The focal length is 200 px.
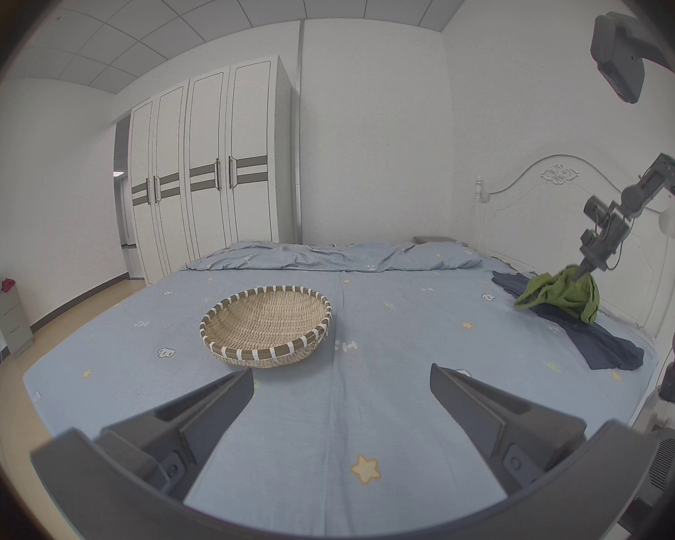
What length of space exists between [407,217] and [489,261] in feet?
3.235

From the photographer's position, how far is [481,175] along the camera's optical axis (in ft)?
4.005

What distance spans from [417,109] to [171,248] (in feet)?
8.705

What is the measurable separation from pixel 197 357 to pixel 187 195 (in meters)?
1.534

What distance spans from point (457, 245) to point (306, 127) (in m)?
1.660

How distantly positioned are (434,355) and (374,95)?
2.172 metres

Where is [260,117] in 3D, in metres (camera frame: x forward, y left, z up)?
(1.133, 0.552, 1.095)

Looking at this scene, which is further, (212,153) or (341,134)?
(341,134)

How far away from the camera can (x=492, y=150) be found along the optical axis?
104.0 centimetres

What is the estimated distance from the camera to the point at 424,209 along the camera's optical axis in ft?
5.975

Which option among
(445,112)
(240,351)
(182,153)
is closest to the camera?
(240,351)

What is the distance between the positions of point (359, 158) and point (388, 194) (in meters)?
0.442

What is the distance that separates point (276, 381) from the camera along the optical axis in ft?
0.997

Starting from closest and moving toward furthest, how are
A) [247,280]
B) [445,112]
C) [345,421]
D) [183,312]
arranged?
[345,421], [183,312], [247,280], [445,112]

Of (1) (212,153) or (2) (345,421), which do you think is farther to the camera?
(1) (212,153)

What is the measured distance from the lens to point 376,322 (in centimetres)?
48.6

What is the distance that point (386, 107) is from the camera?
151.7 cm

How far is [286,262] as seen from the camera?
0.914m

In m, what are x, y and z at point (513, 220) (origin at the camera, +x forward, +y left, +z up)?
(0.923, -1.080, 0.313)

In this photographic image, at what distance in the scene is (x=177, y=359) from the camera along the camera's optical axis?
0.327m

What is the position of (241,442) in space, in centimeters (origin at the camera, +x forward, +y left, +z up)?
(19.1, 13.2, -23.1)

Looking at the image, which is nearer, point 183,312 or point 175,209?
point 183,312

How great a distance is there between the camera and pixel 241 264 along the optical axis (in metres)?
0.924
